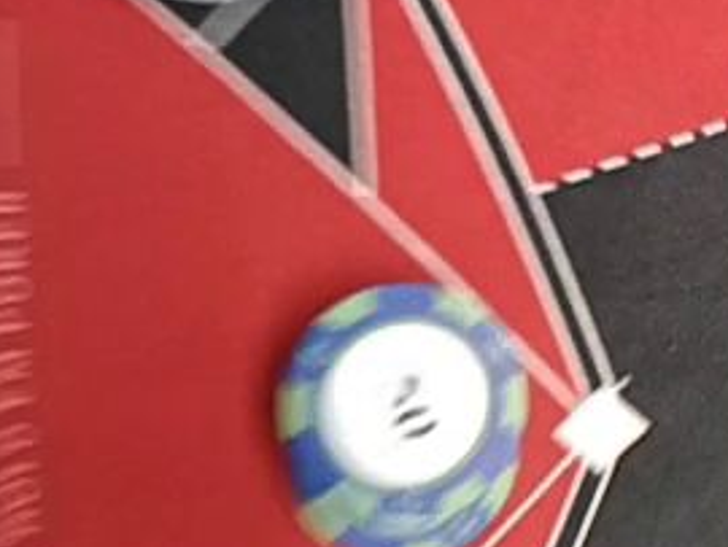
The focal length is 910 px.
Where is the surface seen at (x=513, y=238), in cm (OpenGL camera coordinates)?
(2.7, 0.6, -16.4)

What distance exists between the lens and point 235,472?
0.160 metres

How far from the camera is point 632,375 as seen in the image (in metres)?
0.165

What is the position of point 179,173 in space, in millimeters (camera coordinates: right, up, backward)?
(-33, 18, -161)

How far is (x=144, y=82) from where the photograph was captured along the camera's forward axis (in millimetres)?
160

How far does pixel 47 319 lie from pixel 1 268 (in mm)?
13

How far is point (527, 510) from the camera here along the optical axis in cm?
16.3

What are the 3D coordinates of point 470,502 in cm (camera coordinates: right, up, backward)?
(1.9, -3.9, -15.3)

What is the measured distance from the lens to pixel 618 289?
0.165 metres

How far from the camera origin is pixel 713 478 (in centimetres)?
16.6

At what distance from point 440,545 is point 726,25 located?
114mm

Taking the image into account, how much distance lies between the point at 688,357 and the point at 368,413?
0.064 m

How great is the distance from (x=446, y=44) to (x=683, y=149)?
0.049m

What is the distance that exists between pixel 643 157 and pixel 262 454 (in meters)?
0.089

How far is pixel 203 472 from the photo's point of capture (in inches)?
6.29

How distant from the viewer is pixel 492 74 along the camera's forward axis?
0.539 ft

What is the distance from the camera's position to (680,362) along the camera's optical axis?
165mm

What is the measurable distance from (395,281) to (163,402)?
0.047 meters
